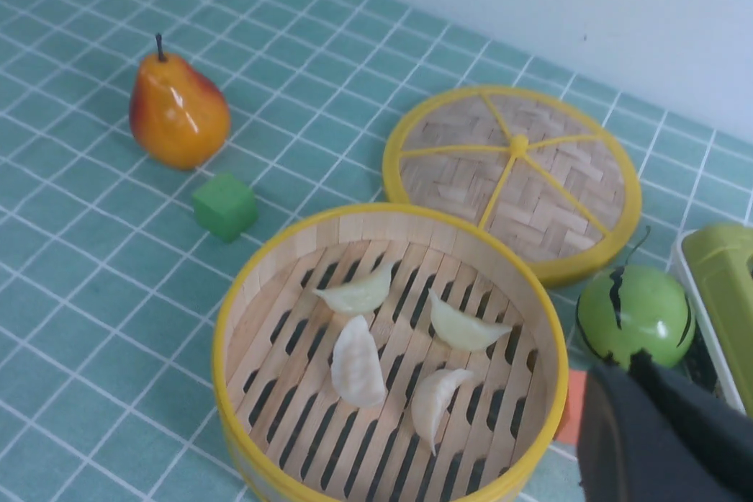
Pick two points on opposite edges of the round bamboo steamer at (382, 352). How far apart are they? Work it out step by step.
Real size ~ 21.8 cm
Opposite edges: (213, 352), (565, 352)
Size in the image = 565 - 213 = 352 px
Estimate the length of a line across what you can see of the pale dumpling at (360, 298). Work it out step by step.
Real size ~ 2.5 cm
Opposite edges: (354, 280), (366, 313)
Size in the image = sqrt((366 - 354)**2 + (313 - 280)**2) = 35 px
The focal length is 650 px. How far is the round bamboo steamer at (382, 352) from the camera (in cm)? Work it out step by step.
Distance = focal length * real size / size in the image = 650 * 21.8 / 352 = 40.3 cm
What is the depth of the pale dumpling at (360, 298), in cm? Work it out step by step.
Distance = focal length * real size / size in the image = 650 * 2.5 / 35 = 46.4 cm
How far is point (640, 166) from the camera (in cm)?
60.6
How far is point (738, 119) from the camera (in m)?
0.62
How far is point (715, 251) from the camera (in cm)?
44.5
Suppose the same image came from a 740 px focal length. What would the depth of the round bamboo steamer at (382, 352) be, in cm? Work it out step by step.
Distance = focal length * real size / size in the image = 740 * 21.8 / 352 = 45.8 cm
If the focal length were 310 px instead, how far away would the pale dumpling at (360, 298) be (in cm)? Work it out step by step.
Distance = focal length * real size / size in the image = 310 * 2.5 / 35 = 22.1 cm
